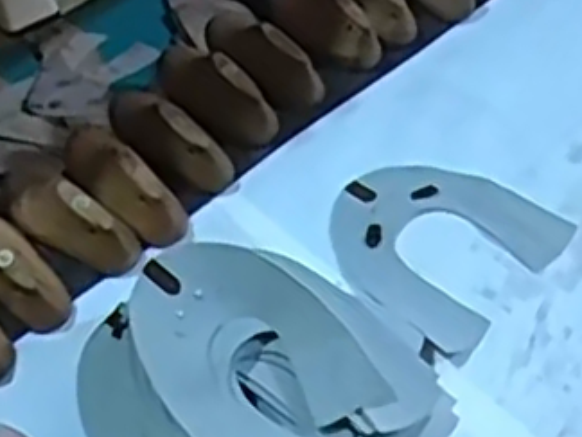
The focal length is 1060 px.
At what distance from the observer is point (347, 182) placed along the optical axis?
2.730ft

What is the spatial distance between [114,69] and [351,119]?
14.89 inches

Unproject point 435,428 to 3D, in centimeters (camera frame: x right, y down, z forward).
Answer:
(9.4, 13.7, 69.1)

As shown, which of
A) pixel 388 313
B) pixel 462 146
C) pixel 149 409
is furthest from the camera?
pixel 462 146

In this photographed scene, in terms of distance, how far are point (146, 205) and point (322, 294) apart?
171mm

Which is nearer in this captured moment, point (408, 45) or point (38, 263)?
point (38, 263)

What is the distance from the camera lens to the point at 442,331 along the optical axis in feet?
2.40

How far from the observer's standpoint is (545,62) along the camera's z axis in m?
0.89

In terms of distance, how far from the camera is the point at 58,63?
1.16m

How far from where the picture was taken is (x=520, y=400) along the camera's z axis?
70.5 centimetres

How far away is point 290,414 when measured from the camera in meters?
0.68

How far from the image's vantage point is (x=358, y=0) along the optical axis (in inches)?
34.94

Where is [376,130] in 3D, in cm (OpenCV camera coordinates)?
(6.9, -7.1, 85.9)

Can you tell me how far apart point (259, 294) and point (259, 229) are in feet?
0.41

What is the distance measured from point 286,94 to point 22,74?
0.41 m

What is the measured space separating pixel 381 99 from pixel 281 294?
250 mm

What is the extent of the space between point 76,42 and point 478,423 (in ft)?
2.24

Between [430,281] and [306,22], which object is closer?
[430,281]

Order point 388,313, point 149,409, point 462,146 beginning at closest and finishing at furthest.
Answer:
point 149,409, point 388,313, point 462,146

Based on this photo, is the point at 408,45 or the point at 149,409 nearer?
the point at 149,409

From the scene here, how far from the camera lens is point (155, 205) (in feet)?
2.61

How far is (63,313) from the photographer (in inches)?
30.60

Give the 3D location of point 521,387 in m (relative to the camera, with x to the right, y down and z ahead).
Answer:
(0.156, 0.114, 0.709)
